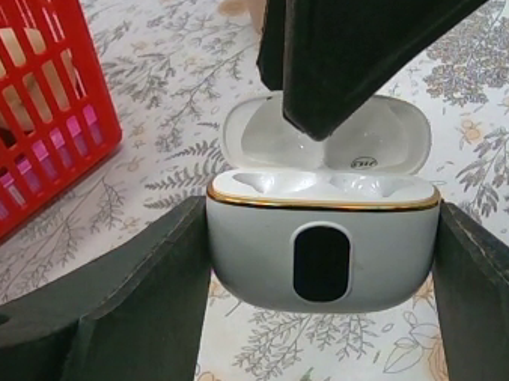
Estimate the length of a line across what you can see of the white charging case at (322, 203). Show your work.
Real size ≈ 5.1 cm
Opposite edges: (207, 200), (438, 207)
Size in pixels = sqrt((438 - 207)^2 + (207 - 200)^2) = 231 px
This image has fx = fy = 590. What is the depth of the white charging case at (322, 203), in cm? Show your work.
Depth = focal length * real size / size in pixels = 590 * 5.1 / 231 = 13.0 cm
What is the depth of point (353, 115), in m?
0.14
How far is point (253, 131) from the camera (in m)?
0.14
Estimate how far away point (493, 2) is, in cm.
56.5
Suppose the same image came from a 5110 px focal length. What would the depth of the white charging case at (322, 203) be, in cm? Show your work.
Depth = focal length * real size / size in pixels = 5110 * 5.1 / 231 = 112.8 cm
